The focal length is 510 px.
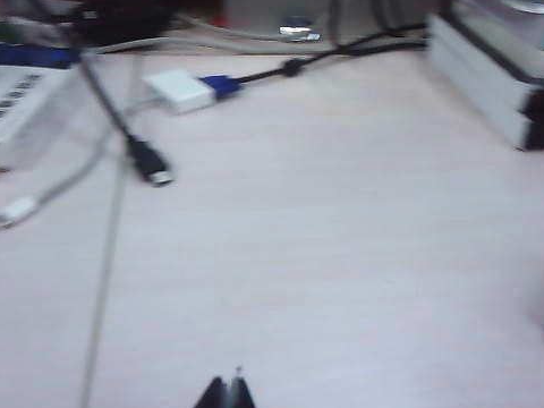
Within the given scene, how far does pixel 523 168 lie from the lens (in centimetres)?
40.2

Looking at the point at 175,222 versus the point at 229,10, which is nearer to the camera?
the point at 175,222

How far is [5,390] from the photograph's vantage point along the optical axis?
0.233m

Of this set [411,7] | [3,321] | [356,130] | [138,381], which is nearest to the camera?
[138,381]

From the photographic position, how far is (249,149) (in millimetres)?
405

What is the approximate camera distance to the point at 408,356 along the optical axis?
0.257 meters

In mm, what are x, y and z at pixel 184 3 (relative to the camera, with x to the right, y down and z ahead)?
(-110, -250, 639)

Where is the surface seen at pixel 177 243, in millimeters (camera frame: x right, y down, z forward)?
(-58, 24, 315)

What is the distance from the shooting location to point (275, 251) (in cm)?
31.3

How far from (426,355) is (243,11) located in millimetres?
471

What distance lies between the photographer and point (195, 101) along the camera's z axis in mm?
452

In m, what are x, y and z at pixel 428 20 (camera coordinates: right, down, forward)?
(0.185, -0.216, 0.602)

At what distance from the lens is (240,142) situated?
413 mm

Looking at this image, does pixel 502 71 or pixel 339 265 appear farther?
pixel 502 71

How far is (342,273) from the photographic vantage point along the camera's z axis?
301 mm

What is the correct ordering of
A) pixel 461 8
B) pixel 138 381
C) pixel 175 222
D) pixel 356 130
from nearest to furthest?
pixel 138 381, pixel 175 222, pixel 356 130, pixel 461 8

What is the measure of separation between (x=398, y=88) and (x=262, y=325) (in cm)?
32.8

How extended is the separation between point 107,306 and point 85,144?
0.170 metres

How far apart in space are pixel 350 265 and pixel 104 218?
158mm

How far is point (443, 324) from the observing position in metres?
0.274

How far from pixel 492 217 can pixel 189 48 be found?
37.2 cm

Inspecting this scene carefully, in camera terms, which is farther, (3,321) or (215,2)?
(215,2)

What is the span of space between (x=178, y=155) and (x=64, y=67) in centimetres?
15.9
